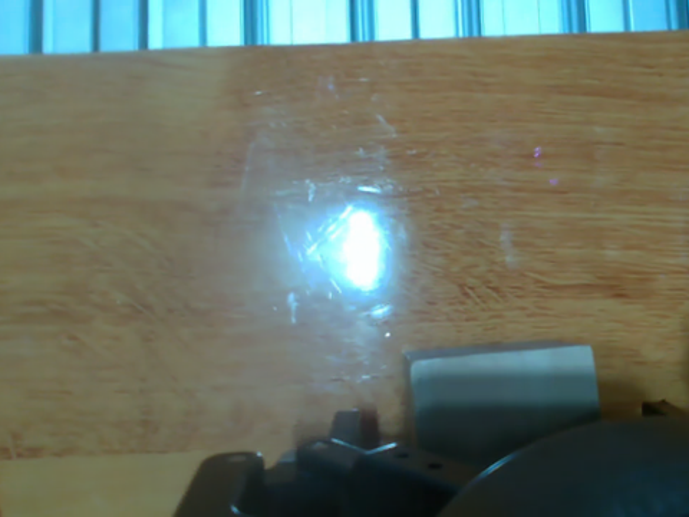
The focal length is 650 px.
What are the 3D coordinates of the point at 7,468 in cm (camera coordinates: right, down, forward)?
(-13.3, 8.3, 26.6)

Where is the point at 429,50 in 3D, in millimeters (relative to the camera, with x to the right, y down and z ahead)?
(36, -88, 274)

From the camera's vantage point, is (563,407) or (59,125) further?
(59,125)

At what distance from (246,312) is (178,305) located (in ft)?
0.090

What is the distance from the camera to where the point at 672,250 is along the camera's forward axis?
0.855ft

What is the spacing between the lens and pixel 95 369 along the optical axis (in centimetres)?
26.8

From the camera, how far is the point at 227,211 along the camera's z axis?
0.272 meters

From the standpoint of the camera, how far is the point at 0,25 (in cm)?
28.7

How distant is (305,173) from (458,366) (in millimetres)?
113

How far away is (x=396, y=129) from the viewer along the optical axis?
27.1 centimetres

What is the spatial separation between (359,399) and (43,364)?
0.418 ft

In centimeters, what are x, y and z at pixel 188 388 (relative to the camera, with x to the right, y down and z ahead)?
(-6.2, 5.2, 26.6)

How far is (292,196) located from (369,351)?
72 millimetres

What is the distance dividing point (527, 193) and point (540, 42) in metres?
0.065

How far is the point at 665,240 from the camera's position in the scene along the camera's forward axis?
0.261m

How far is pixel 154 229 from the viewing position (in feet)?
0.895

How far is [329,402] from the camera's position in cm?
26.2

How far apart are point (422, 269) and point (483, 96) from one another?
0.077 meters

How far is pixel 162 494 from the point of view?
0.262 meters

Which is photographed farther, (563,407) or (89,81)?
(89,81)
